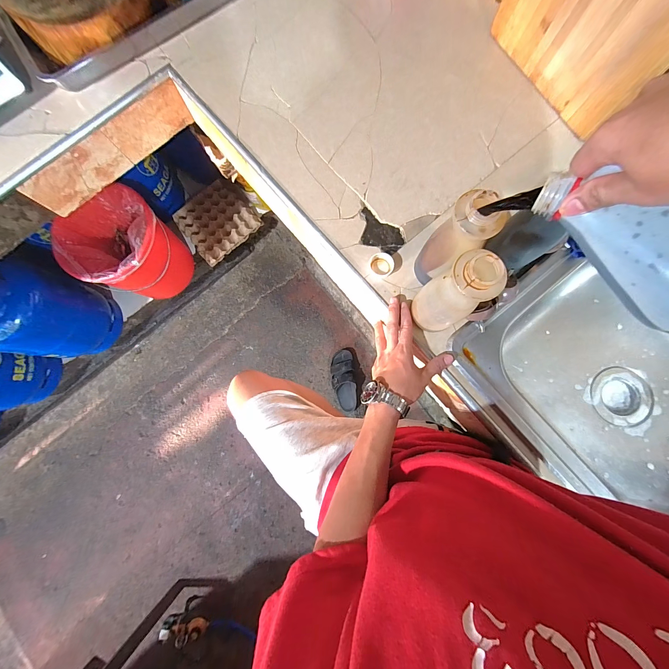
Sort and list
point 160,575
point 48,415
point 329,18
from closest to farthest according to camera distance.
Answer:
1. point 329,18
2. point 160,575
3. point 48,415

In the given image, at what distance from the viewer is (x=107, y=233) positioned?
109.5 cm

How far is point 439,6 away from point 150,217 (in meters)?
0.920

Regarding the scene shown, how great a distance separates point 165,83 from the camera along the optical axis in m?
0.597

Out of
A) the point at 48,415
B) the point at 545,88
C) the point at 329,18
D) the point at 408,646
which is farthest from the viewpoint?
the point at 48,415

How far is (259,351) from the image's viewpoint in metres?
1.361

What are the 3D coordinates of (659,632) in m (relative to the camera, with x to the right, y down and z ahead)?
(0.170, 0.155, 0.152)

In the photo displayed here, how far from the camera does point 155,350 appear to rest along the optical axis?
1.379 metres

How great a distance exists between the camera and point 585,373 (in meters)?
0.587

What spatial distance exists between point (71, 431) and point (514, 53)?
2017 millimetres

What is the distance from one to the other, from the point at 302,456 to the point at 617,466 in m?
0.593

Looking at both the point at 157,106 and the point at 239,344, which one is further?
the point at 239,344

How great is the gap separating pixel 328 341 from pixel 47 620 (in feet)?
5.480

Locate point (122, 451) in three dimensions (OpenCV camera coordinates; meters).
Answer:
(-0.974, 0.538, 1.339)

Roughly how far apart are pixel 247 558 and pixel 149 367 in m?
0.953

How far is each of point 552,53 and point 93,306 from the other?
4.883ft

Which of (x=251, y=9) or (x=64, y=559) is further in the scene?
(x=64, y=559)

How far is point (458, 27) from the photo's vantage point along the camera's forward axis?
57.1 centimetres

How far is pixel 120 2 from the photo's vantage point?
506 mm

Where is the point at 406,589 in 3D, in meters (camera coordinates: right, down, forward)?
(0.053, 0.187, 0.214)

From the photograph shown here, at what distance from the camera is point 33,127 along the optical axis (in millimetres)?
573

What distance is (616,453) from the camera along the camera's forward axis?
0.558 m

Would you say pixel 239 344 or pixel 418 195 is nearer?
pixel 418 195
